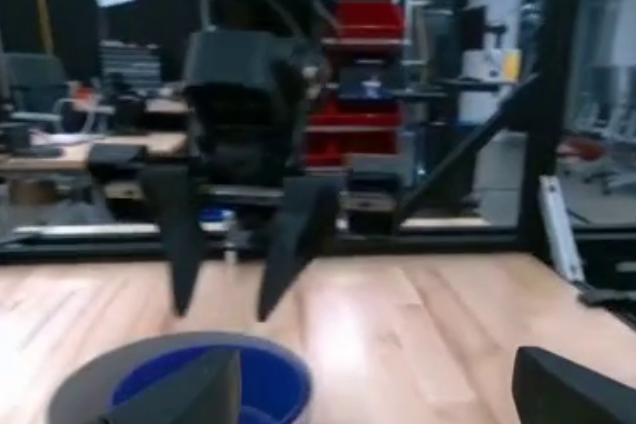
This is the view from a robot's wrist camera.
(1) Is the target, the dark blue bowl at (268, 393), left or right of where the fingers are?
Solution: It's left for the dark blue bowl at (268, 393).
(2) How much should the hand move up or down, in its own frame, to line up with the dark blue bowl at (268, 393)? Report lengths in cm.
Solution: 14.7 cm down.
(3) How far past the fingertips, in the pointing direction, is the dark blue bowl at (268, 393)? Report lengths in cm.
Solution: 23.3 cm forward.
